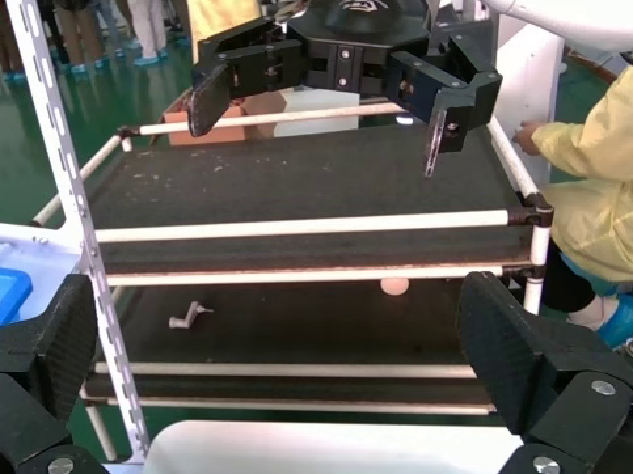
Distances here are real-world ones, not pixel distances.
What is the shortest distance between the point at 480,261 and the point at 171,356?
805mm

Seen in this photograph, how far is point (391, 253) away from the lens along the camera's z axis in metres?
1.164

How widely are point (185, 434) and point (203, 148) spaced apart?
1160 mm

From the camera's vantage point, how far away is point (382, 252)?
3.829 ft

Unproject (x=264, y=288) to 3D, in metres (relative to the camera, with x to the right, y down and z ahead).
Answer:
(-0.162, 0.158, 1.722)

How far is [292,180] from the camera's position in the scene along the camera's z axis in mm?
1430

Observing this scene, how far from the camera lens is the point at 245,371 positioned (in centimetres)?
139.5

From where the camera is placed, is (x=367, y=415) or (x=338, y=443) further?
(x=367, y=415)

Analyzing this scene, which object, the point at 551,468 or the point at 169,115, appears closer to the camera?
the point at 551,468

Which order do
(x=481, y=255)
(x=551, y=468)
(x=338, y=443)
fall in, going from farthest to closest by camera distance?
(x=481, y=255), (x=338, y=443), (x=551, y=468)

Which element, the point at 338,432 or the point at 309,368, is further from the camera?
the point at 309,368

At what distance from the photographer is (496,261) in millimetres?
1145

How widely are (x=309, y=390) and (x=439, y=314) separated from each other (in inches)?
16.60

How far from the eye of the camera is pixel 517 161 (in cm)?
132.1

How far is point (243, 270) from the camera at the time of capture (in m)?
1.177

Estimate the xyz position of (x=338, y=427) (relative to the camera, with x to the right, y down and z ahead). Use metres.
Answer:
(0.029, 0.263, 0.785)

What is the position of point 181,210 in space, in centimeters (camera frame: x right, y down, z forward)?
(-32.4, -6.4, 134.1)

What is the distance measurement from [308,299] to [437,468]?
3.139 feet

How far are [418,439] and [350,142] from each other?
1040mm

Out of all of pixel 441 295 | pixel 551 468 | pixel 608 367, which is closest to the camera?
pixel 551 468

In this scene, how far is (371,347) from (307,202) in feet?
1.375

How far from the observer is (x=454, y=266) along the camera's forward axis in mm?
1147

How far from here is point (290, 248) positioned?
118.6cm
